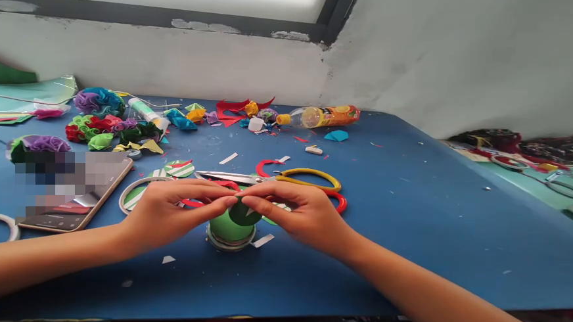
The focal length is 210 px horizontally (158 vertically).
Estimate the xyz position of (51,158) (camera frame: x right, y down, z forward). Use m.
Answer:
(-0.364, -0.007, 0.238)

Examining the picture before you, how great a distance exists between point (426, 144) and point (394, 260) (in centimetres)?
48.5

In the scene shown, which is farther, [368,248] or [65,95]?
[65,95]

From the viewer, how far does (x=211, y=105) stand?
0.625m

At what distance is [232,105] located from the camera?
541 mm

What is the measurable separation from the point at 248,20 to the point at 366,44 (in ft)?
0.972

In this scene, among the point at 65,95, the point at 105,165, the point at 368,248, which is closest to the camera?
the point at 368,248

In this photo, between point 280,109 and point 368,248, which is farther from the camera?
point 280,109

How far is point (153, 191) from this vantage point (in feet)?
0.502

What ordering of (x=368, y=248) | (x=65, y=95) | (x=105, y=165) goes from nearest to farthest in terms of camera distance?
(x=368, y=248)
(x=105, y=165)
(x=65, y=95)

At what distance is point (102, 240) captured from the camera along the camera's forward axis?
0.130 m

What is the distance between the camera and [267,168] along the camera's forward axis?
0.375m

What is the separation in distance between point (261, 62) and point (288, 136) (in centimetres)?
29.0

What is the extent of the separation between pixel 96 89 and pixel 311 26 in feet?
1.666

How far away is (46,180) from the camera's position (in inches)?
9.03

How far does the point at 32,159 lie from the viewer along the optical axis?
21.7 centimetres

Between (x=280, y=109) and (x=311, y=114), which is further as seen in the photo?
(x=280, y=109)

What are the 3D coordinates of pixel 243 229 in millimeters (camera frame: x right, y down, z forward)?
(-48, 101, 225)

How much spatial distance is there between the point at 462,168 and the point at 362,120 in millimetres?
246

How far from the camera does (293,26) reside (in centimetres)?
50.5

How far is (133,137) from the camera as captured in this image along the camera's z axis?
0.302 metres

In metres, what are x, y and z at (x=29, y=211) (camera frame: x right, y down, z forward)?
(-0.299, 0.080, 0.169)

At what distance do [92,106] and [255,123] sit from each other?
0.324 meters
